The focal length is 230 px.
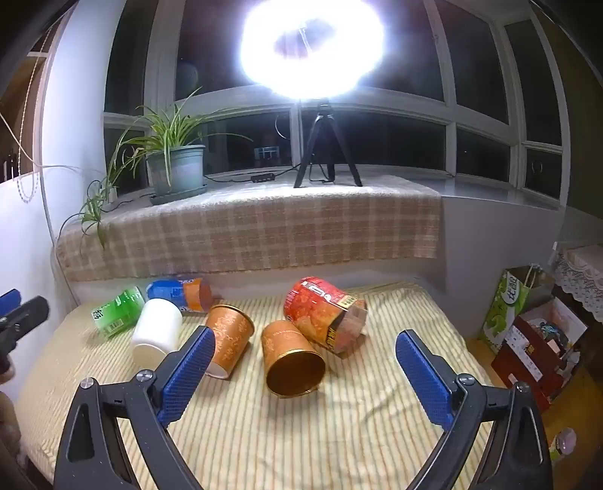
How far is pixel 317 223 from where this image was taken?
38.7 cm

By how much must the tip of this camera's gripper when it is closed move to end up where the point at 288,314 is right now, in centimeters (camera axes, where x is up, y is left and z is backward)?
(-3.6, 2.2, -18.8)

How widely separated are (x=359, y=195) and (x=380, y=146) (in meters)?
0.88

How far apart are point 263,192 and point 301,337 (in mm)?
266

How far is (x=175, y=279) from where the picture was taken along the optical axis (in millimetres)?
400

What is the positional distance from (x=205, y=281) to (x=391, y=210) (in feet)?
1.19

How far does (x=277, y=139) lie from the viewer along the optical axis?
101.5cm

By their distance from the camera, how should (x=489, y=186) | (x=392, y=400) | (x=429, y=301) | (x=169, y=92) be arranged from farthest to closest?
1. (x=489, y=186)
2. (x=169, y=92)
3. (x=429, y=301)
4. (x=392, y=400)

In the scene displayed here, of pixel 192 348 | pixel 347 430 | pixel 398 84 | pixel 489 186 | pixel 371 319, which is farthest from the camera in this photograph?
pixel 489 186

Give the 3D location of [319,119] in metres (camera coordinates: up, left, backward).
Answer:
(0.277, -0.032, -0.390)

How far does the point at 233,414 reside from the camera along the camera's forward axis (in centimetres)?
21.7

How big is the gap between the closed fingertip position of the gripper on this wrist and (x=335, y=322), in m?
0.15

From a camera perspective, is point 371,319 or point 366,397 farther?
point 371,319

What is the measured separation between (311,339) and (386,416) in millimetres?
143

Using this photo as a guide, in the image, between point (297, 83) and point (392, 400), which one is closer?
point (392, 400)

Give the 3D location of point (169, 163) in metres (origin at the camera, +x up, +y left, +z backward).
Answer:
(0.183, 0.249, -0.349)

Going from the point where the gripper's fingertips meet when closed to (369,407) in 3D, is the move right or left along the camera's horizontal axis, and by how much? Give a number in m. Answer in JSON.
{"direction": "right", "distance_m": 0.073}

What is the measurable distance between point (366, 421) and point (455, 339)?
0.20 metres

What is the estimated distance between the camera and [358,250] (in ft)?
1.35

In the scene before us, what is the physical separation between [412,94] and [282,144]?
75.9 cm

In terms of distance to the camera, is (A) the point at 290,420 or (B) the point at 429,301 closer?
(A) the point at 290,420

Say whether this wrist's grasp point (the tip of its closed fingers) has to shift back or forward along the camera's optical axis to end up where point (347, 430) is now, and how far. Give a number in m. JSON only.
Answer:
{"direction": "forward", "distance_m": 0.067}

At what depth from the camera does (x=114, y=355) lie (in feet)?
0.91

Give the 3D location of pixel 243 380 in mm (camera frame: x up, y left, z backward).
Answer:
(-154, 78, -266)

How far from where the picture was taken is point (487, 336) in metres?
0.53

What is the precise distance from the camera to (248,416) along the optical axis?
21.7 cm

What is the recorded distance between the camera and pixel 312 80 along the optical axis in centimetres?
35.3
